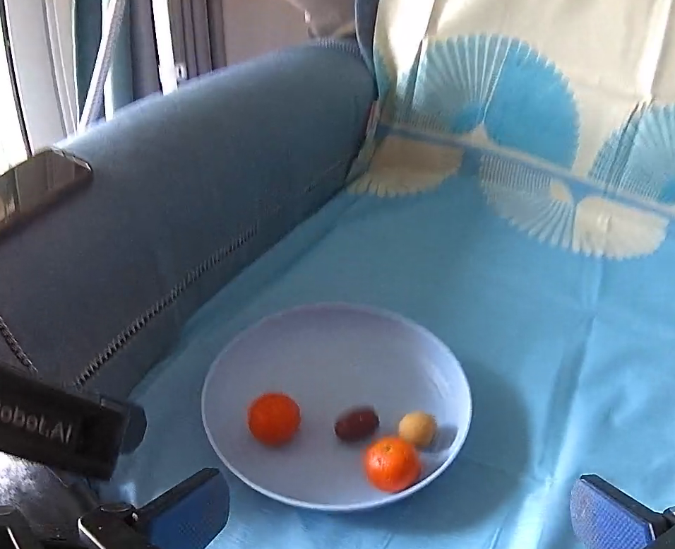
- does the spot at <497, 239> sit further than 1000 millimetres away from the lens
- No.
- Compute the depth of the spot at <61, 165> in camera coordinates. Tell me briefly.
- Around 389 millimetres.
- What depth does the camera see the spot at <581, 3> at? Tell me briefly.
- 588 millimetres.
- So how far away from us is the spot at <588, 154> in this picture? Tell me briefly.
- 656 millimetres, roughly.
- At what distance from the camera does the spot at <658, 489> appear? Tell me briefly.
- Somewhere near 319 millimetres.
